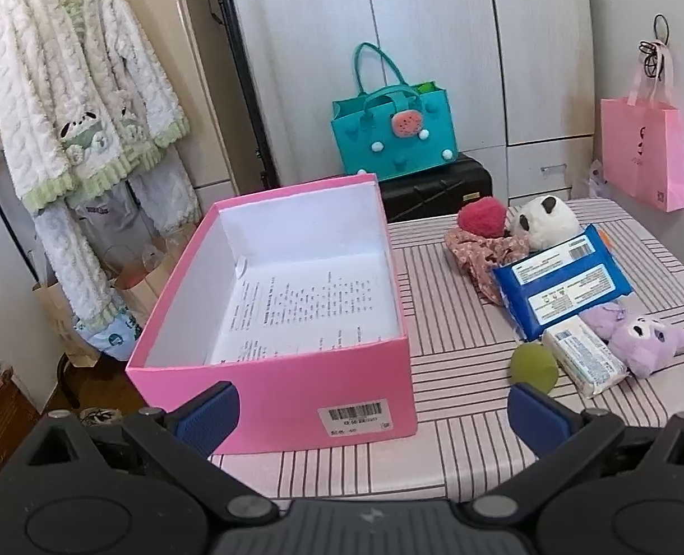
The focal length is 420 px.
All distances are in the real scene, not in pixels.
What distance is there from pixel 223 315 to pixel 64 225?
2.043 ft

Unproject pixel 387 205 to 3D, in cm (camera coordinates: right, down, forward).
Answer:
(11.2, -18.2, 103.6)

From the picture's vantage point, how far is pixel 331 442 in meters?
0.311

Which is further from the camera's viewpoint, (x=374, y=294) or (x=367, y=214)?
(x=367, y=214)

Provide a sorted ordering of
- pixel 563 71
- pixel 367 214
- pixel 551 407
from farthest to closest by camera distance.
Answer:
pixel 563 71 > pixel 367 214 > pixel 551 407

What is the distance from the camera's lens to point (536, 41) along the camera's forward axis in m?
1.013

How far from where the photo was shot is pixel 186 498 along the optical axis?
0.201 ft

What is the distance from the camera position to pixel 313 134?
1148 mm

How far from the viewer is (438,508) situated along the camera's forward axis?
0.185 ft

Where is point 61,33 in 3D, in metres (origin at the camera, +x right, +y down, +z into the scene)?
(-0.657, -0.564, 0.677)

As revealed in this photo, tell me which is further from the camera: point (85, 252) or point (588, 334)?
point (85, 252)

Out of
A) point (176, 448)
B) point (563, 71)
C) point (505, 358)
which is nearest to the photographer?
point (176, 448)

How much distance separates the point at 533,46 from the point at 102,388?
1906 mm

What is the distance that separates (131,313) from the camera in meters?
1.161

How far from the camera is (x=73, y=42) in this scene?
2.349 ft

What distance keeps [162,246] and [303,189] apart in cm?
88.3

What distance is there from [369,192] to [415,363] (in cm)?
21.7

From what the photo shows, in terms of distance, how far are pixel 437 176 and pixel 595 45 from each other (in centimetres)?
75.0

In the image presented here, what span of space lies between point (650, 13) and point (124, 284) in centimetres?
169.5

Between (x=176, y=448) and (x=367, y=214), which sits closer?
(x=176, y=448)

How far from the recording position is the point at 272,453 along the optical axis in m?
0.323

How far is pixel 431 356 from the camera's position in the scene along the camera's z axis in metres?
0.381

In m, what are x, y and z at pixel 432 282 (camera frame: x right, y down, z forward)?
(0.104, 0.005, 0.473)
